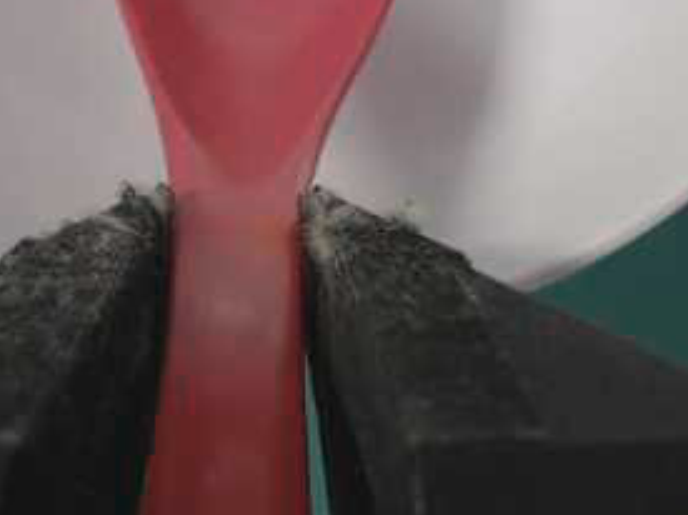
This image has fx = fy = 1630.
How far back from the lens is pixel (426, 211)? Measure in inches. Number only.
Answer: 7.6
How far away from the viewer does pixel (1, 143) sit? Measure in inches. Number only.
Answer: 7.6
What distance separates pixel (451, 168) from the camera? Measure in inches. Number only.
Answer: 7.8
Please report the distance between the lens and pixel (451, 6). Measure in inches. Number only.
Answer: 8.5
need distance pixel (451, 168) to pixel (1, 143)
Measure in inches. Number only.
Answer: 2.1
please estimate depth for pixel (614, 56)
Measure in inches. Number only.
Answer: 7.8
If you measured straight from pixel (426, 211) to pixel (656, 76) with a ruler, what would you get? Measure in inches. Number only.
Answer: 1.2
